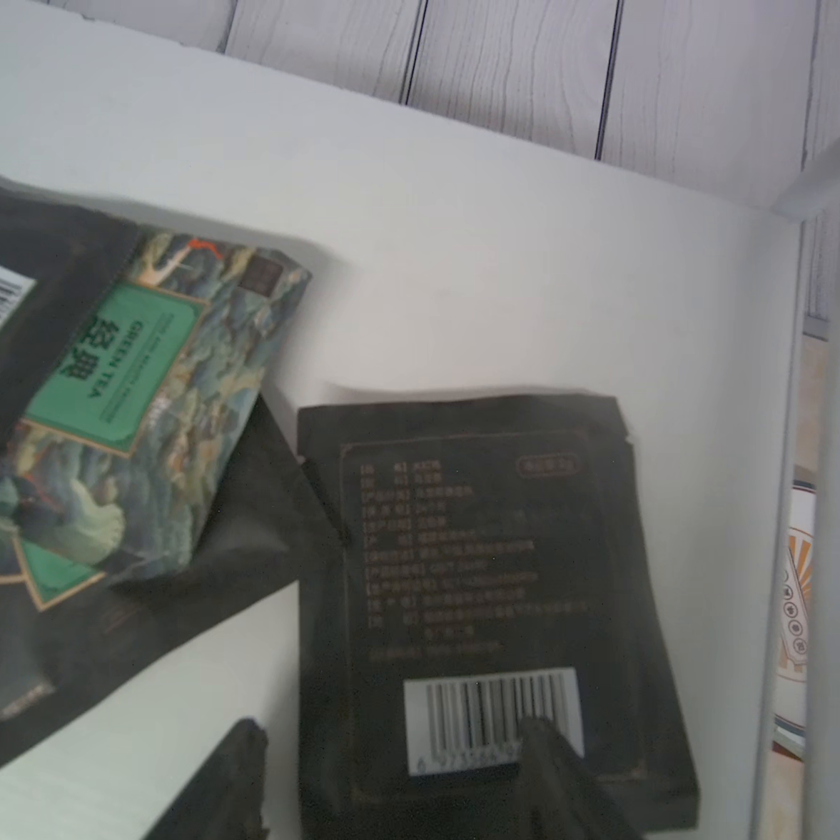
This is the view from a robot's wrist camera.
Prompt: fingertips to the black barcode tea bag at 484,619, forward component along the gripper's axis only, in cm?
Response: 1.1cm

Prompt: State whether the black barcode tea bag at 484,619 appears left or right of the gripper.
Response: right

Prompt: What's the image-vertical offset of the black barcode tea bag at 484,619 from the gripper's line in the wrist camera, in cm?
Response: 1.7cm up

